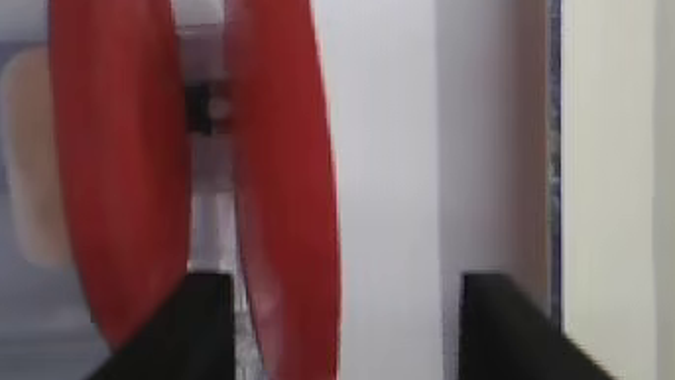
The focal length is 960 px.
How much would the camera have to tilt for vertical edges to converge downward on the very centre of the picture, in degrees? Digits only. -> 13
